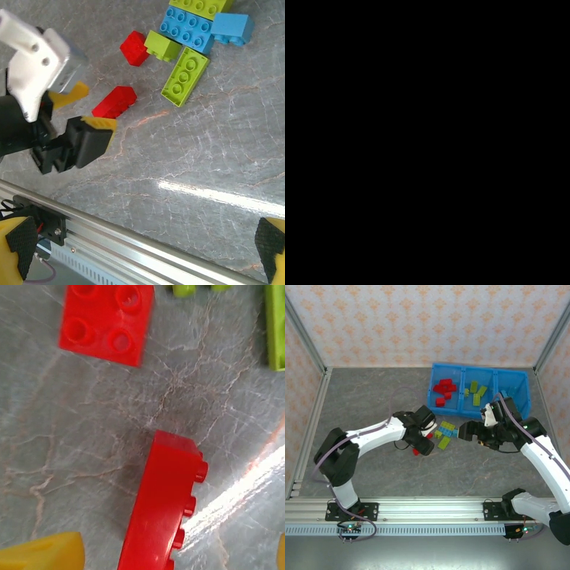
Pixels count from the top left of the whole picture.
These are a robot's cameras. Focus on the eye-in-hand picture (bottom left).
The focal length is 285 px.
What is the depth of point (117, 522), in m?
0.147
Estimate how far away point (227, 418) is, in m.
0.137
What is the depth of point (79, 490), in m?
0.143
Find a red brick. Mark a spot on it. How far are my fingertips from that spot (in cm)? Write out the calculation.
Where the fingertips would meet: pixel (179, 545), depth: about 9.4 cm
Red brick: pixel (159, 512), depth: about 11.3 cm
Forward = object depth - fingertip depth = 11.3 - 9.4 = 1.9 cm
Right of the fingertips: about -0.8 cm
Down from the fingertips: about -0.6 cm
Total distance = sqrt(forward^2 + right^2 + down^2) = sqrt(1.9^2 + (-0.8)^2 + (-0.6)^2) = 2.1 cm
